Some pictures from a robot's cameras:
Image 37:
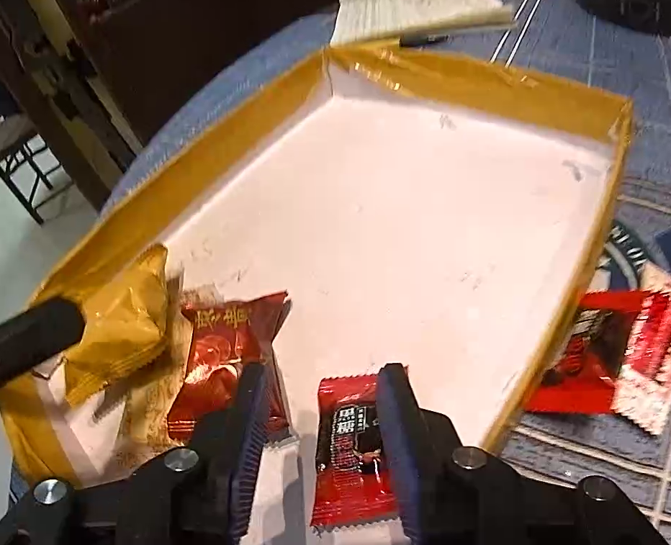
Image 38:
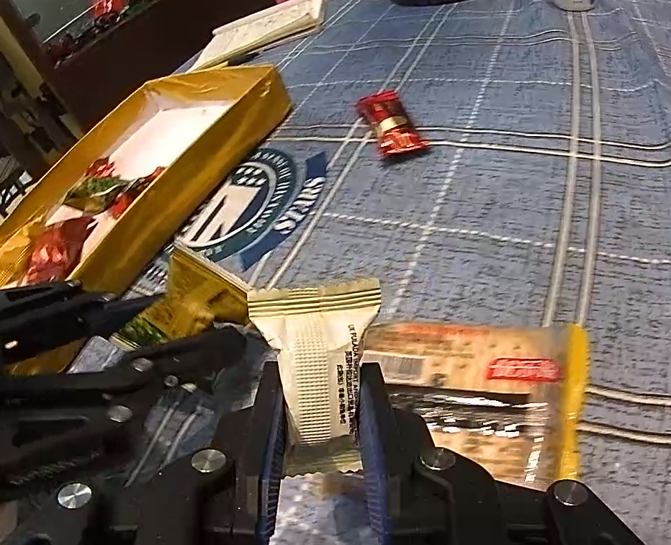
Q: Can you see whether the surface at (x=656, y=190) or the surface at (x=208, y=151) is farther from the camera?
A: surface at (x=208, y=151)
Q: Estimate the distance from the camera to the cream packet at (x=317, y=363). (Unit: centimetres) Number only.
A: 11.8
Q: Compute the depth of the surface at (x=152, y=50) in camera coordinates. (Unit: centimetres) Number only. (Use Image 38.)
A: 123.5
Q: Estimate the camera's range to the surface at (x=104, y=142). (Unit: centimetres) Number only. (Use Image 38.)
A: 44.3
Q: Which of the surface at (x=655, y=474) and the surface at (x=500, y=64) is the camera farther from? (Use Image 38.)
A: surface at (x=500, y=64)
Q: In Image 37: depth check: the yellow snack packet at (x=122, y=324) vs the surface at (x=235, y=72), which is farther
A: surface at (x=235, y=72)
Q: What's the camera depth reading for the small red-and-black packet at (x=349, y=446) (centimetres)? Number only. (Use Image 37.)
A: 14.7
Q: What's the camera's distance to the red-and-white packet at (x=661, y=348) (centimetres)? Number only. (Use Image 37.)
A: 14.0
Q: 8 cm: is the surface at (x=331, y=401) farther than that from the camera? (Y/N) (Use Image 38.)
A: Y
